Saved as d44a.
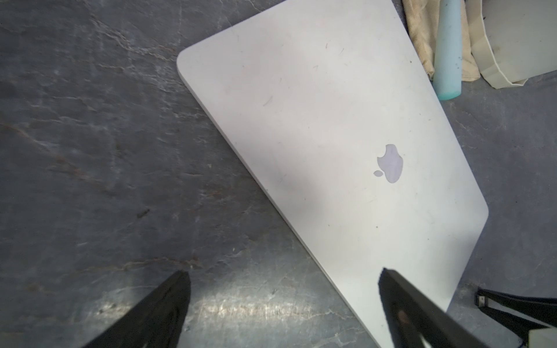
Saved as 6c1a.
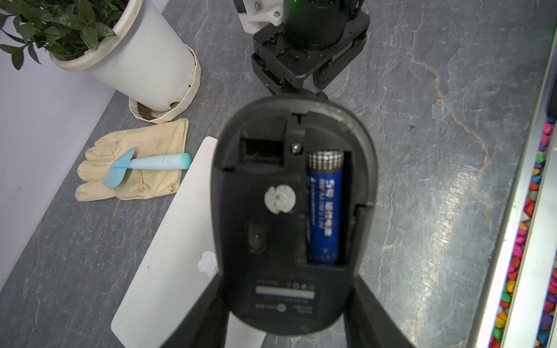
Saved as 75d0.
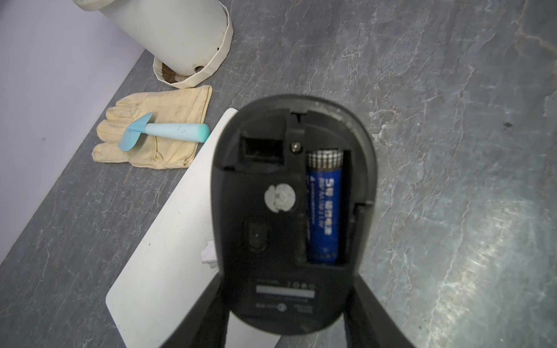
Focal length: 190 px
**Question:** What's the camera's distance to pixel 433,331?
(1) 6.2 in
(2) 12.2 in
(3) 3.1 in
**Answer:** 1

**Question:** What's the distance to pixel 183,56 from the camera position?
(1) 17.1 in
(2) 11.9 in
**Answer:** 2

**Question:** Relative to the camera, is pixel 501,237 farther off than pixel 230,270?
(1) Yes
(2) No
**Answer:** 1

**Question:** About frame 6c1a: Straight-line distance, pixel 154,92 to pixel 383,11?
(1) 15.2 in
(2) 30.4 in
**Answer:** 1

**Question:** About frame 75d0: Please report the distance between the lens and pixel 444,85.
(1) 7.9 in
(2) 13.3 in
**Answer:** 1

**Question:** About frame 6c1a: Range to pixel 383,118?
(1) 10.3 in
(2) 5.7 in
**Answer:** 1

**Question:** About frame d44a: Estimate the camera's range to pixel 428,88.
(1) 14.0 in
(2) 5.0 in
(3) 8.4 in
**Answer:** 3

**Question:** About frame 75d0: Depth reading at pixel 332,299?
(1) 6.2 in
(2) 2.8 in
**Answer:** 2

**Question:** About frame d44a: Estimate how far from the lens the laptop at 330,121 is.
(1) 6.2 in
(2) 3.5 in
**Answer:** 1

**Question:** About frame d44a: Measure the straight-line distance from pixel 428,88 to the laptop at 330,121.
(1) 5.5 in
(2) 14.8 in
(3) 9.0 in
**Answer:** 1

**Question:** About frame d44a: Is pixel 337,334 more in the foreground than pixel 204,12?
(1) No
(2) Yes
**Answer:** 1

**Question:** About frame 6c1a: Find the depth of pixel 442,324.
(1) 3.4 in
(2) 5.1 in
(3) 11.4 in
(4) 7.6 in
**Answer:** 4

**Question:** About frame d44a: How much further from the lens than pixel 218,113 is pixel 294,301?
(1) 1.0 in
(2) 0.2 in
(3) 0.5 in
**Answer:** 1

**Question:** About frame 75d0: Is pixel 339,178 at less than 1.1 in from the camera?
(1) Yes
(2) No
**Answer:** 2

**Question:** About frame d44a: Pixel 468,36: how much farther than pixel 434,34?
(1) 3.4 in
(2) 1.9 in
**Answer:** 2

